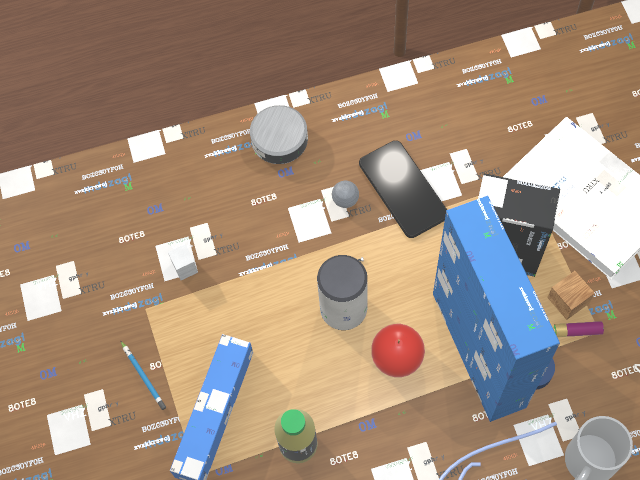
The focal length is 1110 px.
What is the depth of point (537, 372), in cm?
132.8
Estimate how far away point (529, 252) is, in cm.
149.8
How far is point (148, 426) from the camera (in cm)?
150.5
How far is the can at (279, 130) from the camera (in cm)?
170.3
